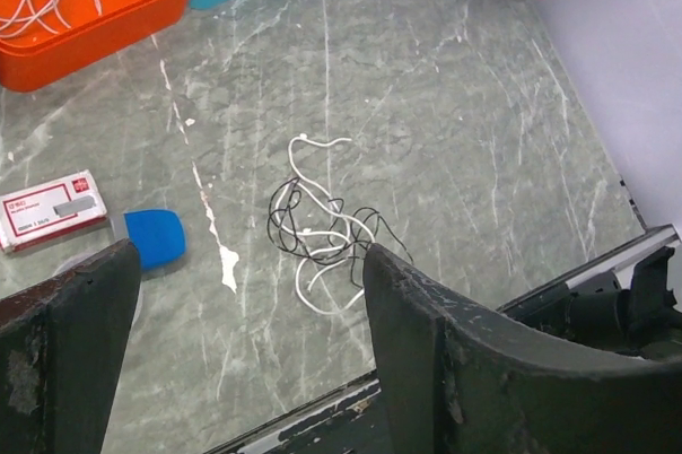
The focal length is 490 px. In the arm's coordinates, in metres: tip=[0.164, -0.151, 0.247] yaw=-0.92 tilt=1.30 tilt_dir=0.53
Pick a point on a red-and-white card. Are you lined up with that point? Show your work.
Red-and-white card: at (44, 209)
Where the gripper would land, going straight down: (120, 327)
Gap right in the picture ≈ -0.065 m
Gap up in the picture ≈ 0.075 m
Picture right, in the arm's axes = (cos(yaw), sin(yaw)) = (cos(-0.92), sin(-0.92)) = (0.606, -0.796)
Picture up, in the arm's axes = (-sin(yaw), cos(yaw)) = (0.796, 0.606)
Move = gap right * picture right + gap up * picture up = -0.065 * (0.606, -0.796) + 0.075 * (0.796, 0.606) = (0.020, 0.097) m
New position = tip + move = (0.164, -0.151) + (0.020, 0.097) = (0.184, -0.054) m
Length of the move = sqrt(0.020^2 + 0.097^2) = 0.099 m
Lined up (within 0.02 m)? 0.099 >= 0.02, so no
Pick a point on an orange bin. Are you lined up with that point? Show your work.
Orange bin: at (98, 36)
Where the gripper would land, going straight down: (120, 327)
Gap right in the picture ≈ -0.050 m
Gap up in the picture ≈ 0.214 m
Picture right, in the arm's axes = (cos(yaw), sin(yaw)) = (cos(-0.92), sin(-0.92)) = (0.606, -0.796)
Picture up, in the arm's axes = (-sin(yaw), cos(yaw)) = (0.796, 0.606)
Move = gap right * picture right + gap up * picture up = -0.050 * (0.606, -0.796) + 0.214 * (0.796, 0.606) = (0.140, 0.169) m
New position = tip + move = (0.164, -0.151) + (0.140, 0.169) = (0.304, 0.018) m
Length of the move = sqrt(0.140^2 + 0.169^2) = 0.219 m
Lined up (within 0.02 m)? 0.219 >= 0.02, so no
